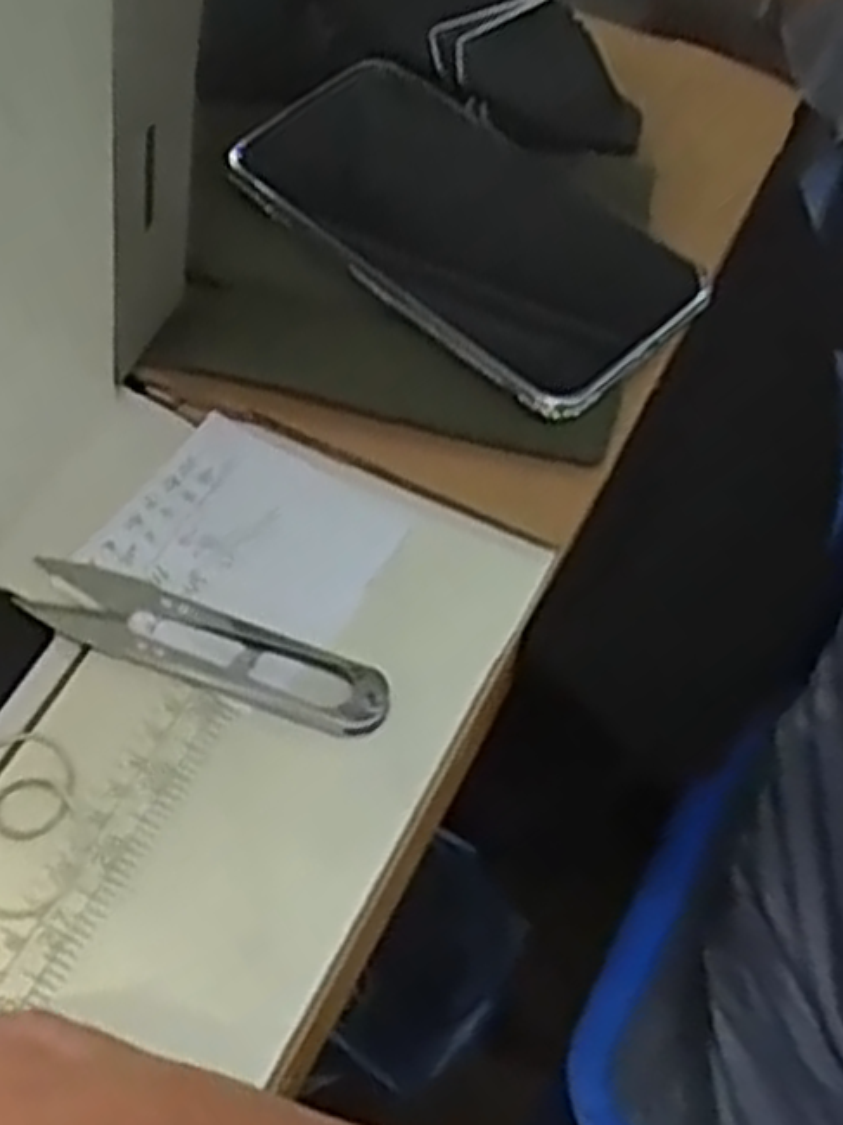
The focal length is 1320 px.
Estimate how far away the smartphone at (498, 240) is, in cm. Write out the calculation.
Edges: (285, 106), (642, 360)
Physical span across the view ≈ 14.9 cm
Apparent span = √((642 - 285)² + (360 - 106)²) = 438 px
Distance from the camera = focal length · physical span / apparent span = 1320 · 14.9 / 438 = 44.9 cm
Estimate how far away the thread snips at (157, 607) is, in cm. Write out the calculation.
Edges: (17, 597), (379, 726)
Physical span across the view ≈ 11.5 cm
Apparent span = √((379 - 17)² + (726 - 597)²) = 384 px
Distance from the camera = focal length · physical span / apparent span = 1320 · 11.5 / 384 = 39.5 cm
